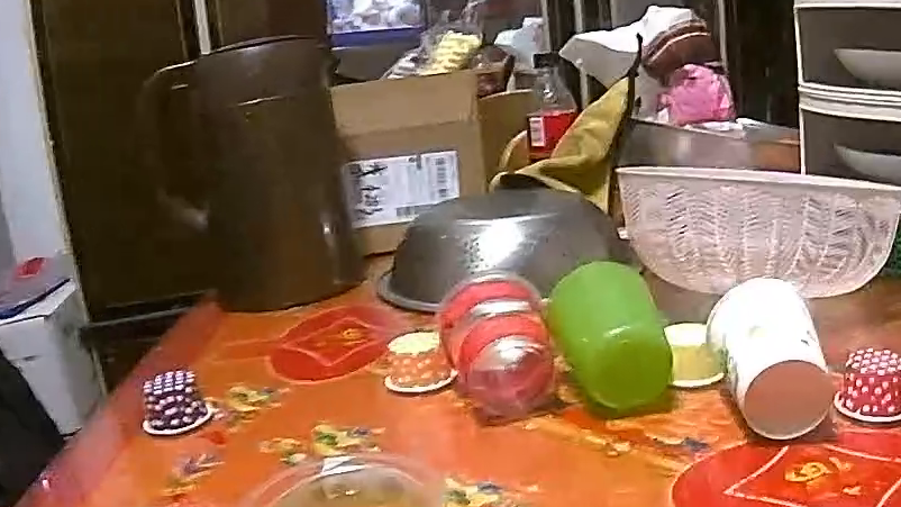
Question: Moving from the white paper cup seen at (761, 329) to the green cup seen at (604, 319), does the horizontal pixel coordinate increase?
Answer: no

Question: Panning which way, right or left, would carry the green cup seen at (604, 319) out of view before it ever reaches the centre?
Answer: left

